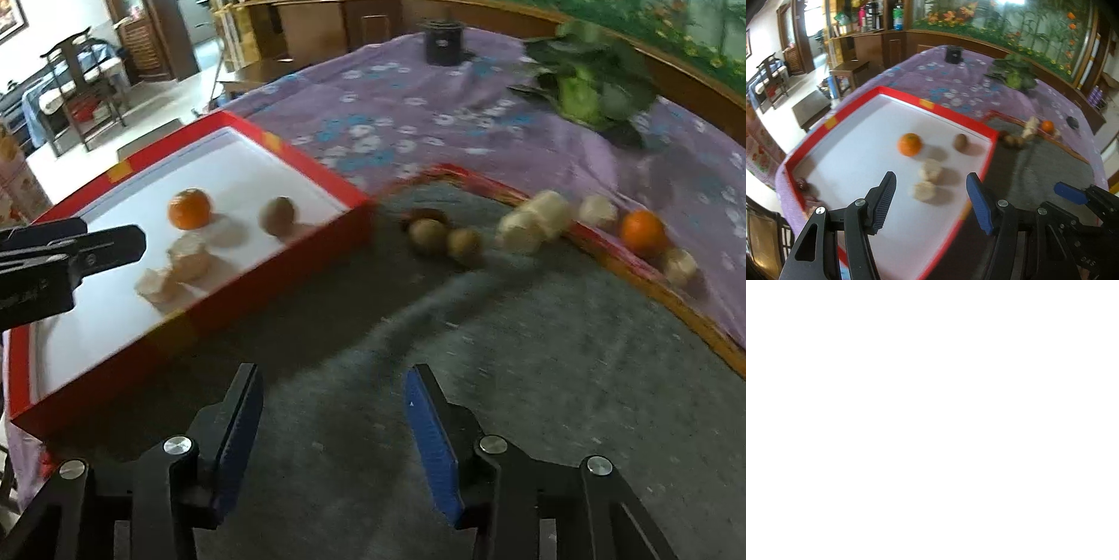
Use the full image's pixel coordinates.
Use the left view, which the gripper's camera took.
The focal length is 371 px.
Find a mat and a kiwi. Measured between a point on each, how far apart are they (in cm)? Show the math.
Mat: at (445, 334), depth ≈ 18.4 cm
Kiwi: at (278, 215), depth ≈ 23.1 cm
Offset across the image ≈ 11.6 cm
Depth offset = 23.1 - 18.4 = 4.7 cm
Distance = √(offset across the image² + depth offset²) = √(11.6² + 4.7²) = 12.5 cm
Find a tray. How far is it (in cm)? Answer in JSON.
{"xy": [182, 334], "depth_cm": 18.7}
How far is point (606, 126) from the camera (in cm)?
27.9
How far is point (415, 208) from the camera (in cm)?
23.0
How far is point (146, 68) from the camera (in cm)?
331.5
